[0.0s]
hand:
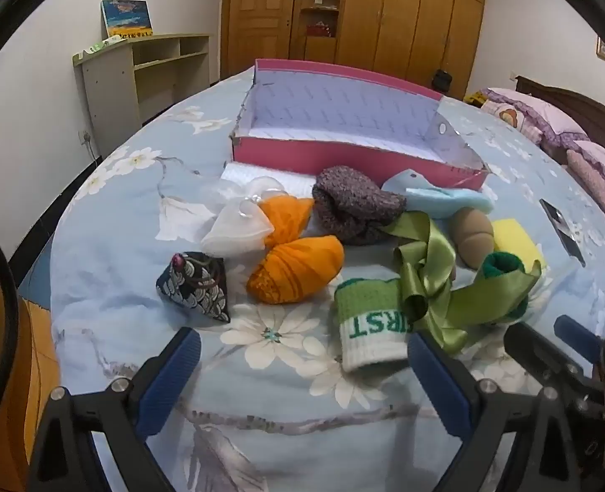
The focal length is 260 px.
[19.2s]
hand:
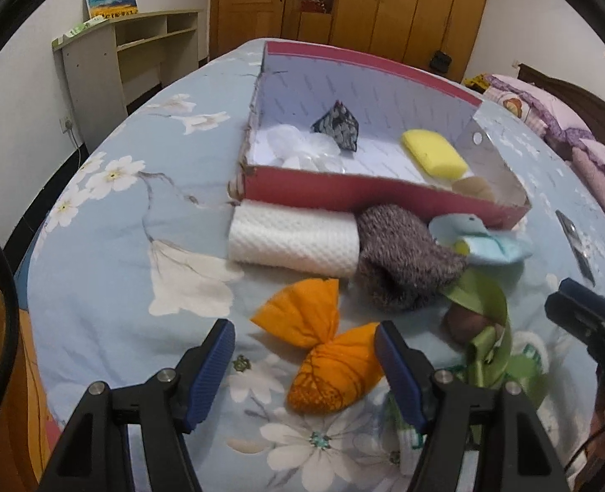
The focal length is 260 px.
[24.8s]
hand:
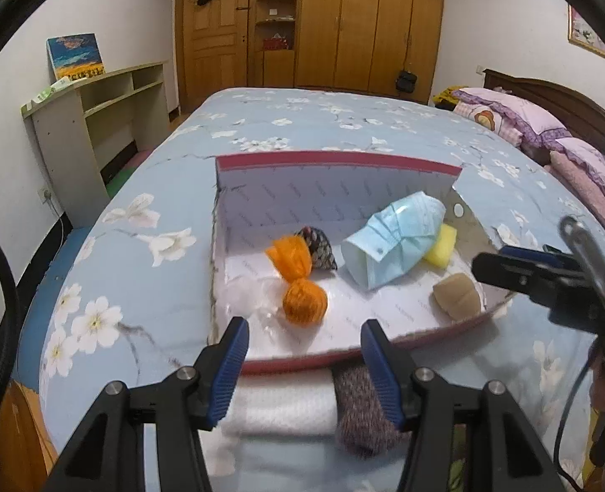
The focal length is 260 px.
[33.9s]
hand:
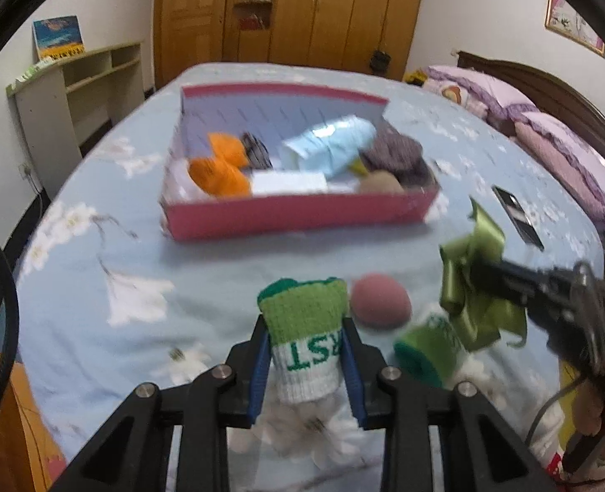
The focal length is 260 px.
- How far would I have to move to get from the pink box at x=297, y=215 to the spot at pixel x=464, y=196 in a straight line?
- 28.0 cm
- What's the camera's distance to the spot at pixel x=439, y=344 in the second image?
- 14.0 cm
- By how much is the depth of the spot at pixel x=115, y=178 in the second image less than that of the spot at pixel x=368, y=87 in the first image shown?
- 11.3 cm
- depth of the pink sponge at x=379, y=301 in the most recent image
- 17.7 cm
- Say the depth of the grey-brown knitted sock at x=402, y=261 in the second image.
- 12.1 cm
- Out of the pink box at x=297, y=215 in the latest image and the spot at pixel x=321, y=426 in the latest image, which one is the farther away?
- the pink box at x=297, y=215 in the latest image
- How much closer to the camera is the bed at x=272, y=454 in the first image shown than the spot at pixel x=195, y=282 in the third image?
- 14.0 cm
